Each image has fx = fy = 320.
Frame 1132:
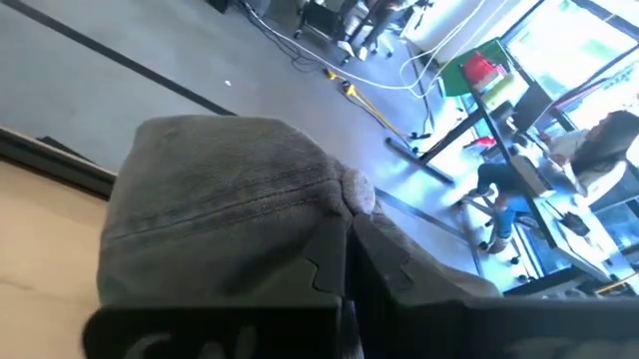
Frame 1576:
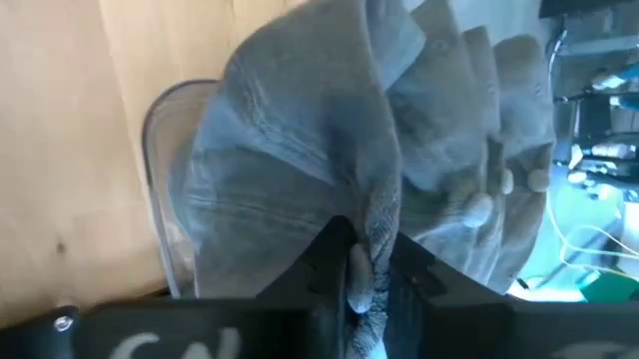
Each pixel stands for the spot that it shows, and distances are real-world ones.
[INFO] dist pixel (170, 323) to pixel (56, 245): 27 cm
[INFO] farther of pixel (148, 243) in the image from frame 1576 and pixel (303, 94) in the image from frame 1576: pixel (148, 243) in the image from frame 1576
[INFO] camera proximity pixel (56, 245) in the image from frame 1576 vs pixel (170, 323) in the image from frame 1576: pixel (170, 323) in the image from frame 1576
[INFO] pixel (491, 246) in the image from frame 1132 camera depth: 240 cm
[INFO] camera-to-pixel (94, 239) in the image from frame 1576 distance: 25 cm
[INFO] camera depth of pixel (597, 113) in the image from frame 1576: 247 cm
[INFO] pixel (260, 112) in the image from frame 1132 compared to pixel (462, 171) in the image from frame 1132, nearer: pixel (260, 112) in the image from frame 1132
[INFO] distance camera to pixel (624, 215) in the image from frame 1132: 220 cm
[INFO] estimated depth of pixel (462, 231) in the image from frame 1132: 252 cm
